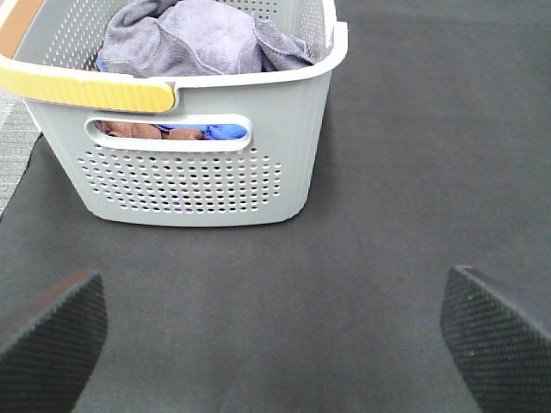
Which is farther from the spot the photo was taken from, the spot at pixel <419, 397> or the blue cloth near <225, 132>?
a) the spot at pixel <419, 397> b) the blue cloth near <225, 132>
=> b) the blue cloth near <225, 132>
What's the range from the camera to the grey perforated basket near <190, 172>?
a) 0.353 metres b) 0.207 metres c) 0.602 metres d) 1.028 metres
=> a) 0.353 metres
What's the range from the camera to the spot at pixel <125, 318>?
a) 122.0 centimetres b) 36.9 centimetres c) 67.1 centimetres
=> b) 36.9 centimetres
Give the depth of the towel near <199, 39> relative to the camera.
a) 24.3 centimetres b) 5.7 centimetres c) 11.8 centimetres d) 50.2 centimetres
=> d) 50.2 centimetres
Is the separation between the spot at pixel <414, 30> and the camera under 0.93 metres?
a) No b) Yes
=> b) Yes
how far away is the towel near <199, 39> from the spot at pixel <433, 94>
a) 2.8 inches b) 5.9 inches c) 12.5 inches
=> c) 12.5 inches
